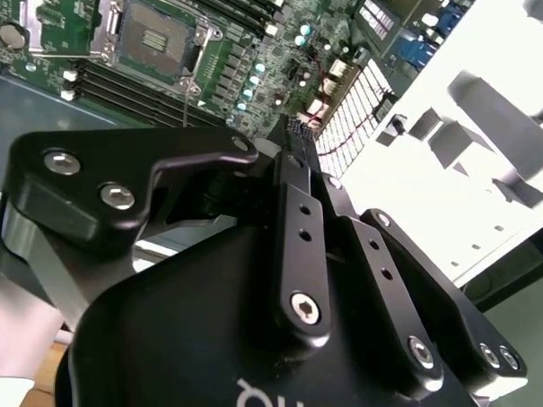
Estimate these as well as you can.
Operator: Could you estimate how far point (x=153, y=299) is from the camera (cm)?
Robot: 6.4cm
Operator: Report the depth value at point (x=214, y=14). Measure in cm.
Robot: 29.3cm
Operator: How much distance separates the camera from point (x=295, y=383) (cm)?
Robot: 6.5cm
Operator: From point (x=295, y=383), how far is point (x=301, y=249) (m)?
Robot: 0.030m
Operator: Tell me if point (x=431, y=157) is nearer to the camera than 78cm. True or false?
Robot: true
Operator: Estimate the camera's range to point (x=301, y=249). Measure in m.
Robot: 0.085m
